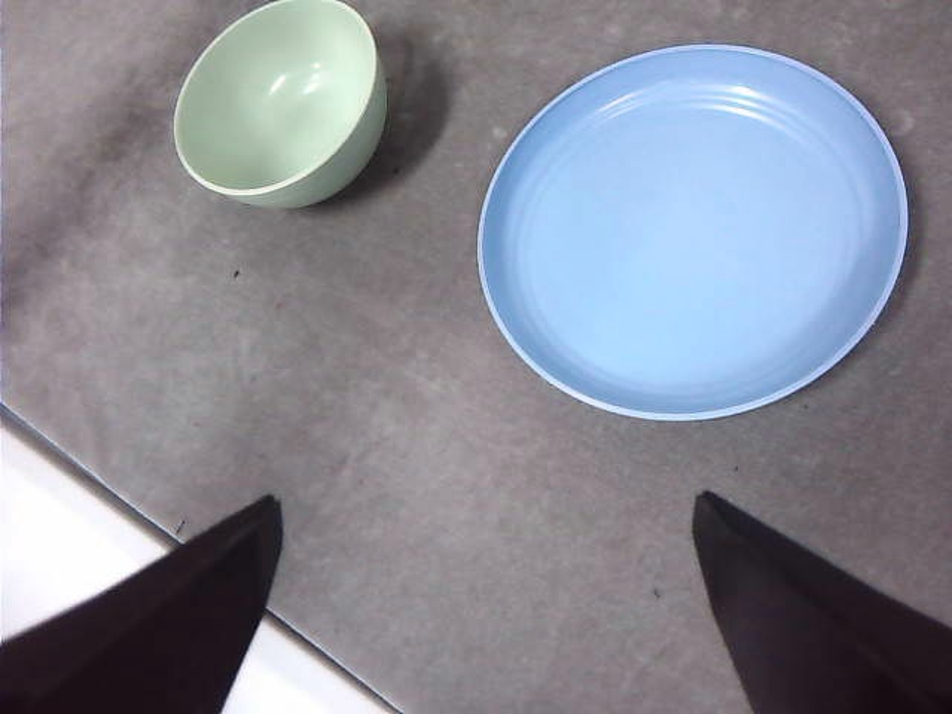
Prompt: Is the green bowl located at (x=283, y=100) positioned to the left or right of the gripper in this frame?
[A] left
[B] right
Response: [A]

Prompt: Is the blue plate located at (x=692, y=226) positioned to the left or right of the gripper in this frame?
[A] right
[B] left
Response: [A]

Prompt: I'd like the distance from the camera to the blue plate located at (x=692, y=226).
[A] 53 cm
[B] 35 cm
[C] 81 cm
Response: [B]

Prompt: If I want the jaws centered on the green bowl located at (x=283, y=100) vertically in the wrist view, how far up or down do I go?
[A] down: 7 cm
[B] up: 7 cm
Response: [B]

